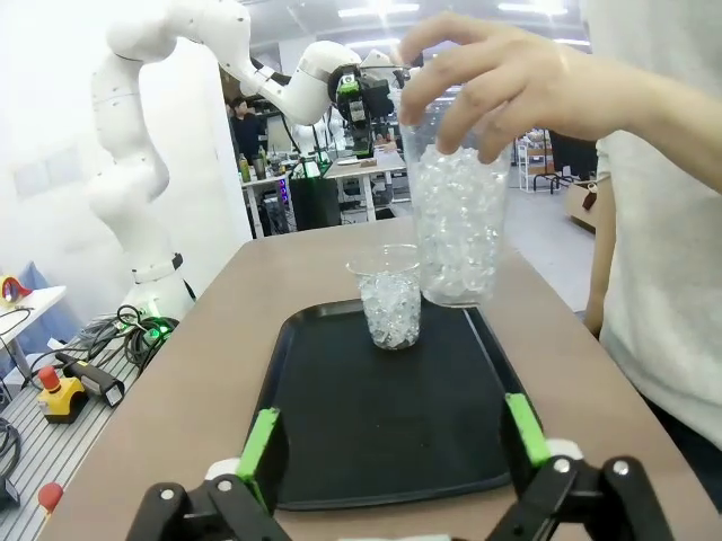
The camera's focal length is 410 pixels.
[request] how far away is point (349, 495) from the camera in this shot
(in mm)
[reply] 304 mm
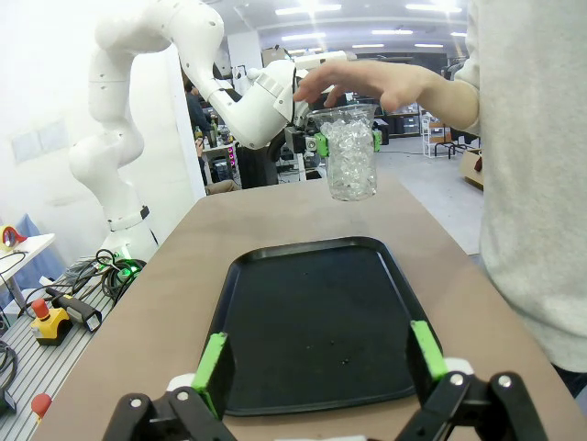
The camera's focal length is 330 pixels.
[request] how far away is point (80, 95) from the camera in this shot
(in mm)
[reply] 1742 mm
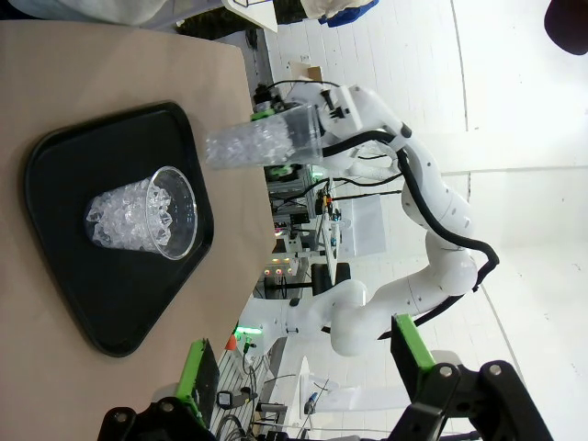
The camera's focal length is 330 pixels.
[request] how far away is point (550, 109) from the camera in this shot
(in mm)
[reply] 2780 mm
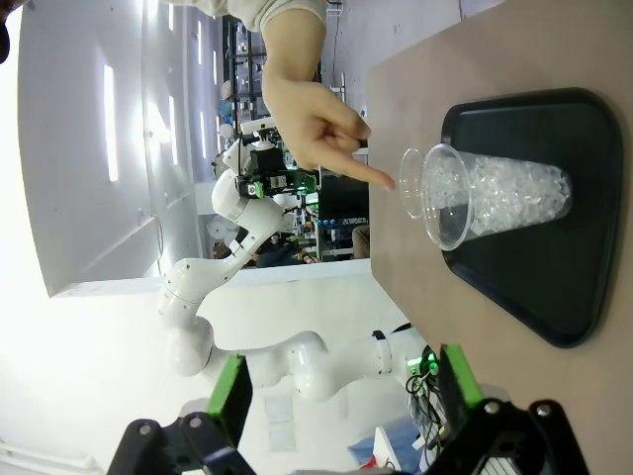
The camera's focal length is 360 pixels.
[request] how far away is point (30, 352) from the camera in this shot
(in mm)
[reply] 1325 mm
